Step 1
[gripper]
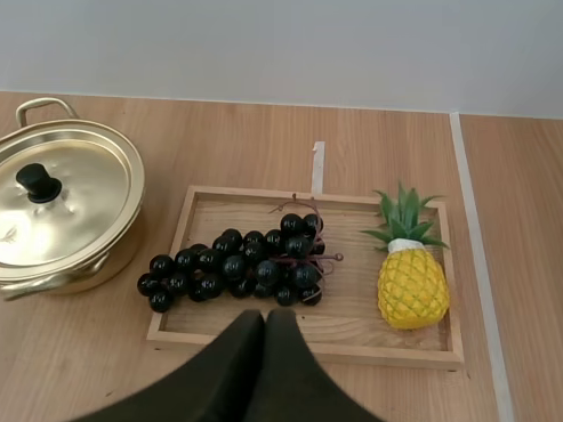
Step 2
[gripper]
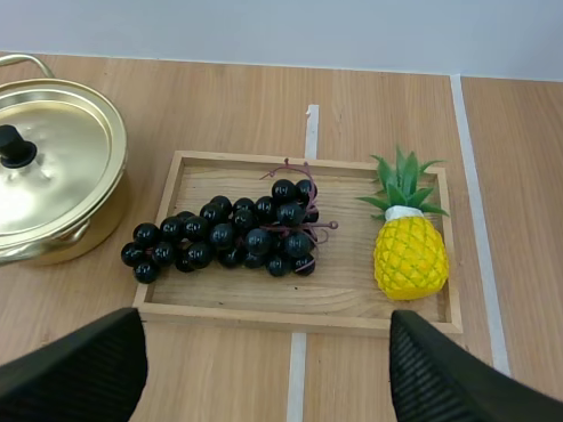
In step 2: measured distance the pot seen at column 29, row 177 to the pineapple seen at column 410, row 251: 302 millimeters
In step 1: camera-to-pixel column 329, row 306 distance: 398 millimeters
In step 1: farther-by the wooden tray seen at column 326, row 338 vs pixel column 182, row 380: 307 millimeters
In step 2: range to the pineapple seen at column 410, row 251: 328 millimeters
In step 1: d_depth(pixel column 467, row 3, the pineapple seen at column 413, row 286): 71 millimeters
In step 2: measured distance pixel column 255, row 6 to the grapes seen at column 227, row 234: 251 millimeters
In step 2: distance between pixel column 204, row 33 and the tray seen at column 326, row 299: 320 millimeters
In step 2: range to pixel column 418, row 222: 343 millimeters
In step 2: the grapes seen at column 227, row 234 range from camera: 355 millimeters
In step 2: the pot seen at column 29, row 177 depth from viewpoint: 364 millimeters
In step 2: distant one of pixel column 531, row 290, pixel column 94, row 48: pixel column 94, row 48
